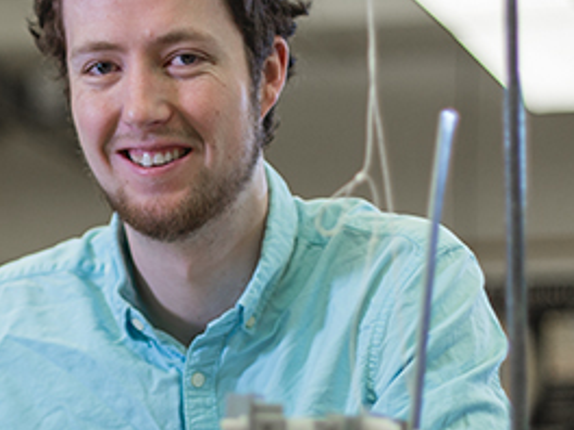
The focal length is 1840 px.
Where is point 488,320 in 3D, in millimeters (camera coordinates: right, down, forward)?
(177, 94, 1669)

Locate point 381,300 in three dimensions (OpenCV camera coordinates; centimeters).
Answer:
(8, 8, 167)

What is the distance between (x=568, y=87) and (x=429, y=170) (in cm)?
409

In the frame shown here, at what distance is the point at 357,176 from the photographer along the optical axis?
1534 millimetres

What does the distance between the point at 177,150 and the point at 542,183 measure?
6.04 metres

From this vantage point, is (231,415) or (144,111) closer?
(231,415)

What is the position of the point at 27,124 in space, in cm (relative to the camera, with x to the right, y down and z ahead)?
(-100, -35, 707)

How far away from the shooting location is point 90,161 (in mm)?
1787

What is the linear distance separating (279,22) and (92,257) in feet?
0.99

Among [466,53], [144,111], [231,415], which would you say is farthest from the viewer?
[466,53]

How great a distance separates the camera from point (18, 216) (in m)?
8.07

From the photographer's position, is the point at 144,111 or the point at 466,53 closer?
the point at 144,111

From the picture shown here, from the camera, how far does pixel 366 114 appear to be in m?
1.52

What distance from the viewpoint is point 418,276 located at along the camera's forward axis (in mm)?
1630

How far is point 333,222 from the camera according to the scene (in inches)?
70.7

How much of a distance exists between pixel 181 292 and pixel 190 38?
25 cm

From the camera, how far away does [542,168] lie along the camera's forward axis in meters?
7.66

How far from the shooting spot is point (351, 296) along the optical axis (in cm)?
170

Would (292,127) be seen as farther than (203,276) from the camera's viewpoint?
Yes

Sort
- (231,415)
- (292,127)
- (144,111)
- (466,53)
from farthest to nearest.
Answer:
(466,53) > (292,127) > (144,111) > (231,415)

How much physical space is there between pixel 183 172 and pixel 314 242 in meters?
0.15

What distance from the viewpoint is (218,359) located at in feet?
5.55

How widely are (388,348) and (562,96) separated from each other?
3.75 m
